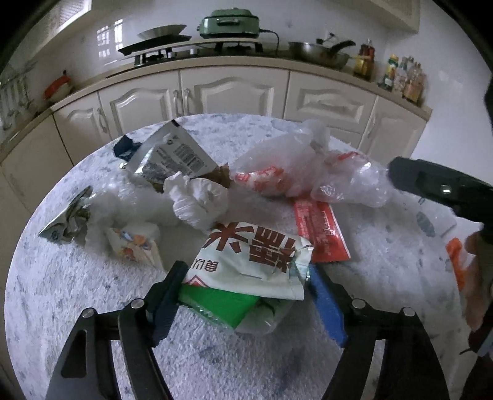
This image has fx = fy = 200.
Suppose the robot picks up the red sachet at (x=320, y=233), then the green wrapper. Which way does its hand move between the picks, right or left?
Left
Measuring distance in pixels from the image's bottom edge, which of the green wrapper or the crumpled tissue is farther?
The crumpled tissue
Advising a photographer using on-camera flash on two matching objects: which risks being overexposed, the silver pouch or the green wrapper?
The green wrapper
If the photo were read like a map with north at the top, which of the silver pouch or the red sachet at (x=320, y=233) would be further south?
The red sachet
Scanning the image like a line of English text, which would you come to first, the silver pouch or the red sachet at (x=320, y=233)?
The silver pouch
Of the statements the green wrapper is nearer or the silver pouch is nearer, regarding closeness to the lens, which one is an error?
The silver pouch is nearer
